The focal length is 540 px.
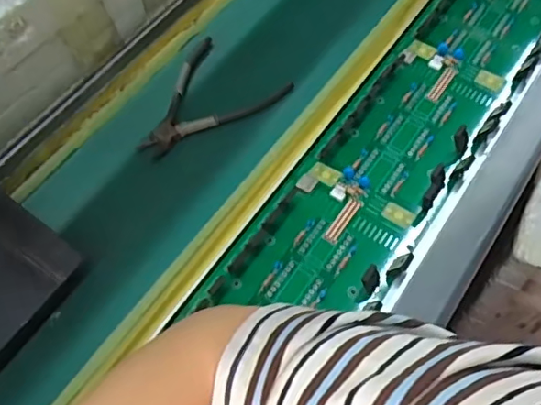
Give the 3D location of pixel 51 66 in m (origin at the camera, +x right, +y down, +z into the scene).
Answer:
(-0.239, -0.149, 0.592)

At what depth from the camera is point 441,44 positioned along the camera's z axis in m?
0.539

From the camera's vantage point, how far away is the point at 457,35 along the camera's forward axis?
54.7 centimetres

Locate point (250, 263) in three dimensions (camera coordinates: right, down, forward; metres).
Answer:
(-0.016, 0.049, 0.437)

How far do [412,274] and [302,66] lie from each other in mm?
240

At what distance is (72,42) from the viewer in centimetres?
60.4

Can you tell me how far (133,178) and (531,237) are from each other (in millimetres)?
483

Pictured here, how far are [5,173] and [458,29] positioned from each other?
0.456m

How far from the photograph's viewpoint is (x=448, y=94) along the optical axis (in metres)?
0.514

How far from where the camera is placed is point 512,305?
748mm

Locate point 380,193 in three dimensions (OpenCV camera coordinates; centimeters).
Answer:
(9.4, -0.7, 46.4)

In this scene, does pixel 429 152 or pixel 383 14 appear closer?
pixel 429 152

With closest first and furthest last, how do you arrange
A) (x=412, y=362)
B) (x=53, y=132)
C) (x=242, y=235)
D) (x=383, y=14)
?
(x=412, y=362)
(x=242, y=235)
(x=53, y=132)
(x=383, y=14)

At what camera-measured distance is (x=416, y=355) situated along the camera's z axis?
0.227m

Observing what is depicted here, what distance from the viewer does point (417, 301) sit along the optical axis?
0.418m

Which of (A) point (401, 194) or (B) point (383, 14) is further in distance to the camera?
(B) point (383, 14)

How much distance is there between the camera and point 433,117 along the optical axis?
1.648 feet

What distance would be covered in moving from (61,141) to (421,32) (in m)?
0.368

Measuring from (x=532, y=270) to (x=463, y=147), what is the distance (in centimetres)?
28.0

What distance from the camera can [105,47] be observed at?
2.125 ft

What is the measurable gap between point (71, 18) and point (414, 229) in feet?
1.385

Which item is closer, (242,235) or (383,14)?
(242,235)

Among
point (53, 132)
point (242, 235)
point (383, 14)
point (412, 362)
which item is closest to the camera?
point (412, 362)
